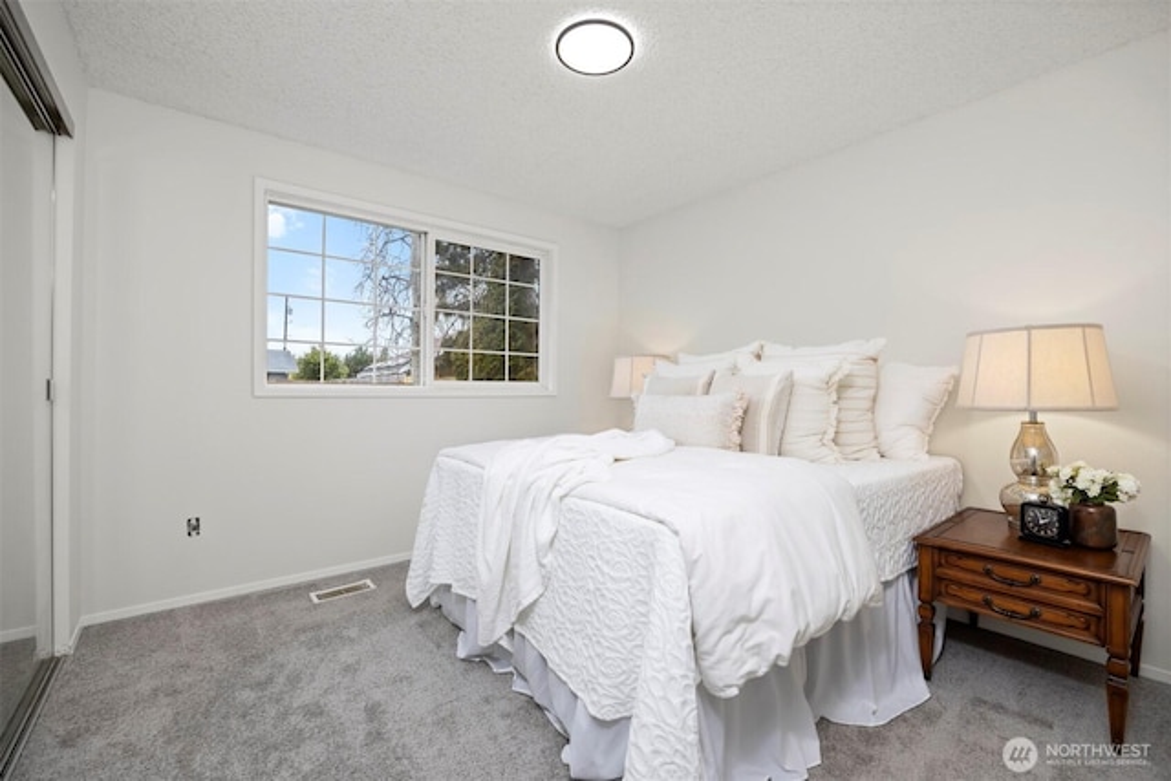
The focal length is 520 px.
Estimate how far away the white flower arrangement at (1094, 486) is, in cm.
175.9
